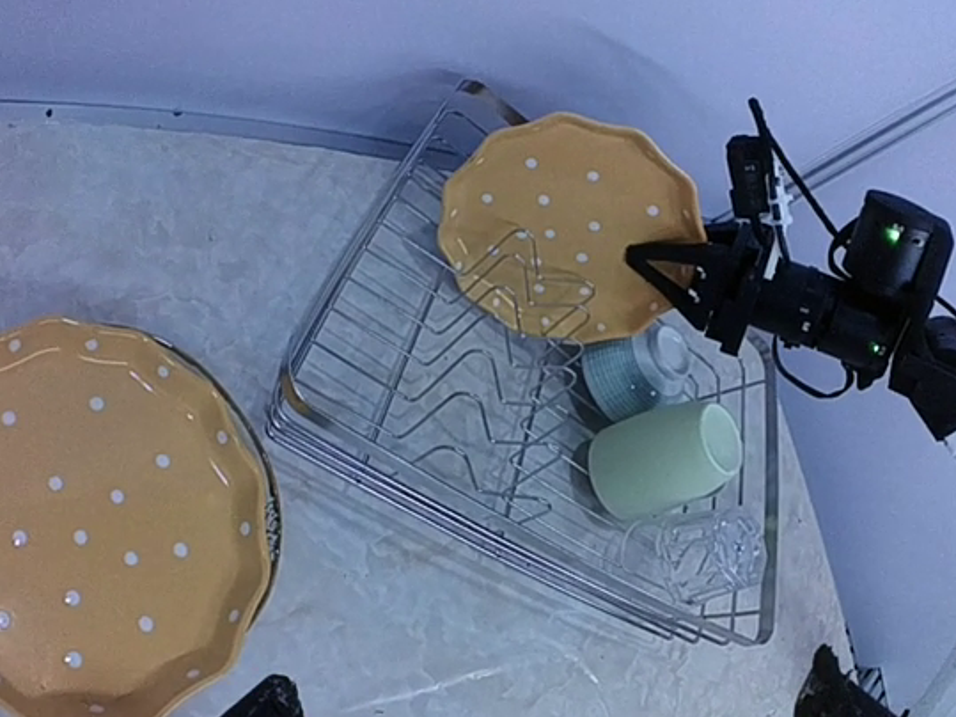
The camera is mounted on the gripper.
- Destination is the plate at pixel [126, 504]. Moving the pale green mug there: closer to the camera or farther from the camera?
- closer
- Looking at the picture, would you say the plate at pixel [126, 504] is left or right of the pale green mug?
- left
